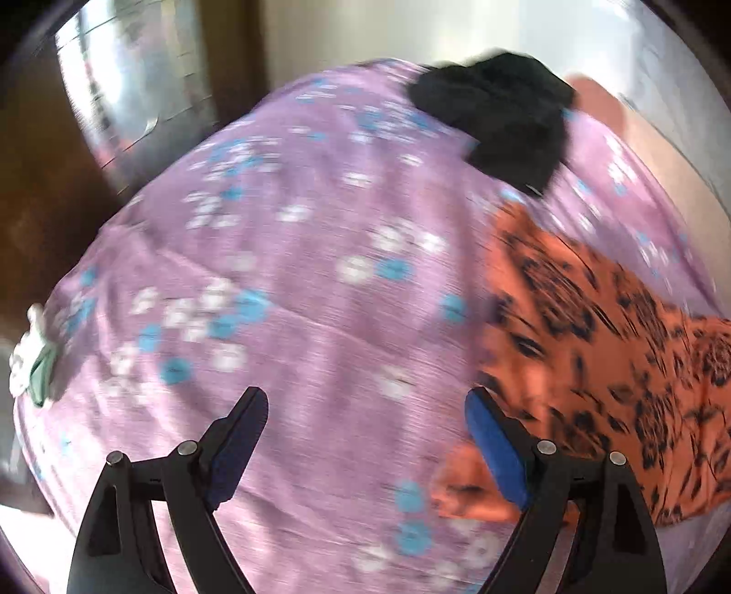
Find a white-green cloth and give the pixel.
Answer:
(34,361)

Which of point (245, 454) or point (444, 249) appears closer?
point (245, 454)

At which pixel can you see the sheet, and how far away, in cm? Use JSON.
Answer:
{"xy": [297, 255], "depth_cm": 20.4}

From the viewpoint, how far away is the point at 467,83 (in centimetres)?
25.0

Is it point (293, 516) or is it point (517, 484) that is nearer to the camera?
point (517, 484)

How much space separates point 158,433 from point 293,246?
0.17 metres

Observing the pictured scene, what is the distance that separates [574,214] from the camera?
0.27 meters

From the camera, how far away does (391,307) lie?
187 mm

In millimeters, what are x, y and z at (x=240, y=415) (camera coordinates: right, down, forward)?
(-43, 35, 86)

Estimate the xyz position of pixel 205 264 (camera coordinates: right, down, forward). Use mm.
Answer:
(-125, -38, 194)

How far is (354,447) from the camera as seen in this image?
141 millimetres

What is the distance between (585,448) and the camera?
0.12 m

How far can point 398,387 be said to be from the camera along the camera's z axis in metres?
0.16

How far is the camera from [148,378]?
0.473ft

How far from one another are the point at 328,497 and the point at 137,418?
0.13 meters

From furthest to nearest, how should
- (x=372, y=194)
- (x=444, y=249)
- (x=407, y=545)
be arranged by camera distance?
(x=372, y=194), (x=444, y=249), (x=407, y=545)

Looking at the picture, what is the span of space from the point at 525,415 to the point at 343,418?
106 millimetres

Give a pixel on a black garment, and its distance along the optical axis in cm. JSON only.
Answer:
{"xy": [502, 118], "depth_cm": 25.8}

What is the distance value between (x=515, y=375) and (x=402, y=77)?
54.5 cm

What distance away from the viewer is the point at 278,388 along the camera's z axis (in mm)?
154
